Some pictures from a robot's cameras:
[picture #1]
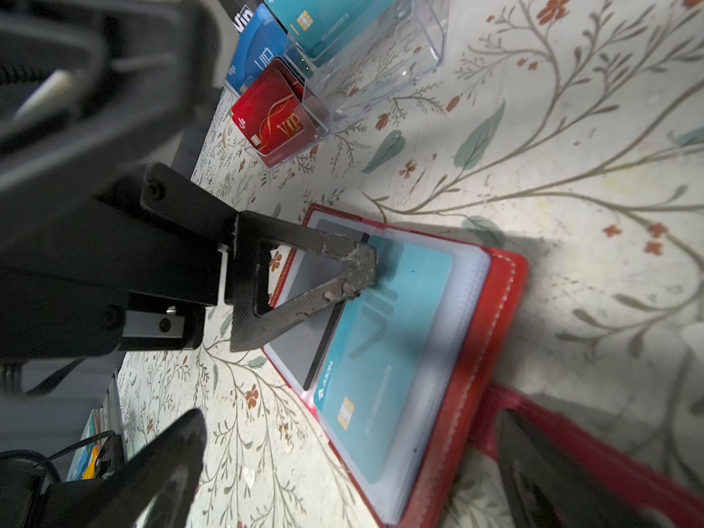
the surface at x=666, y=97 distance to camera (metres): 0.091
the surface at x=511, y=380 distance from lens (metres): 0.101
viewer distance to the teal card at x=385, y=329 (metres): 0.123
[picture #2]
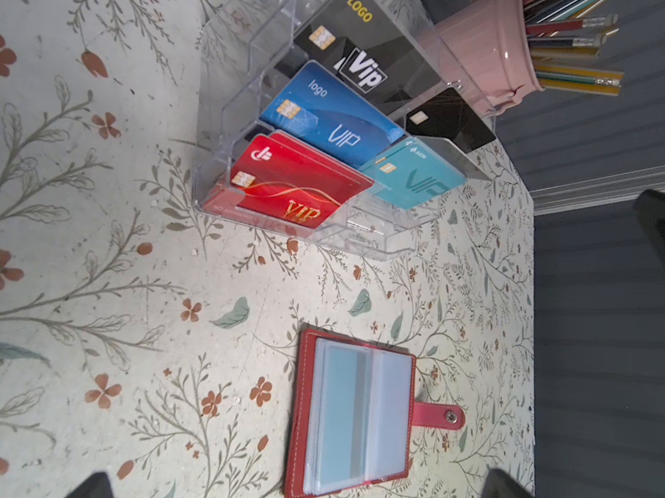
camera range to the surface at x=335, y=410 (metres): 0.259
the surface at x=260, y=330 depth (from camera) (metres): 0.227
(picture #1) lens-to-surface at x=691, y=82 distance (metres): 0.088
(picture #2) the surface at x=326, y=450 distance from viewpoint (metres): 0.247
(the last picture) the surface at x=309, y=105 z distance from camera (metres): 0.193
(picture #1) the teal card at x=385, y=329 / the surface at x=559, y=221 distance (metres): 0.073
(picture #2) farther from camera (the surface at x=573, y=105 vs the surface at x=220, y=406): surface at x=573, y=105
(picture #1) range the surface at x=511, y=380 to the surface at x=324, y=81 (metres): 0.223
